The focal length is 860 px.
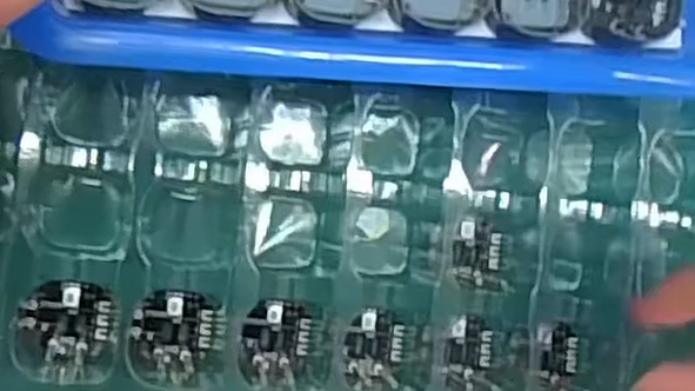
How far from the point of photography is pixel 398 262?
0.283 metres

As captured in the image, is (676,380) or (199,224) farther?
(199,224)

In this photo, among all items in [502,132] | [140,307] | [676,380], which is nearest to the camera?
[676,380]

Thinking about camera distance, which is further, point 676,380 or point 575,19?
point 575,19

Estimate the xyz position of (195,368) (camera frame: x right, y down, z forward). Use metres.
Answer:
(-0.047, 0.054, 0.264)

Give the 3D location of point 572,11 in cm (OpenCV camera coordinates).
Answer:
(6.6, -5.5, 26.0)

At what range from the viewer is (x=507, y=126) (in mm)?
286

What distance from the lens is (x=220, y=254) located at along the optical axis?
0.267m

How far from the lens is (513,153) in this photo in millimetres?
289

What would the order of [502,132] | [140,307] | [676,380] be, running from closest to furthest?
1. [676,380]
2. [140,307]
3. [502,132]

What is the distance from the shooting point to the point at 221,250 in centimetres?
26.7

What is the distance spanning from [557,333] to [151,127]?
152mm

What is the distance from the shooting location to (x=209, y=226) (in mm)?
267

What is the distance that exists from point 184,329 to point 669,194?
17.2 centimetres

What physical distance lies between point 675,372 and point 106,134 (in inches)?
6.97

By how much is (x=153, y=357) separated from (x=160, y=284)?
2.3 centimetres

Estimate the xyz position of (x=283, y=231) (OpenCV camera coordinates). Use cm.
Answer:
(-2.1, 1.1, 27.3)

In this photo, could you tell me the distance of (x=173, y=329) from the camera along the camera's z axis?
0.263 m

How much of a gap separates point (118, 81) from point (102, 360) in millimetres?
86

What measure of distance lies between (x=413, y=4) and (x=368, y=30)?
0.048ft

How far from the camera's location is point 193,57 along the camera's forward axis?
244 millimetres

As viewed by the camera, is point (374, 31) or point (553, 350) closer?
point (374, 31)

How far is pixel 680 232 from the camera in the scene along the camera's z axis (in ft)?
0.956
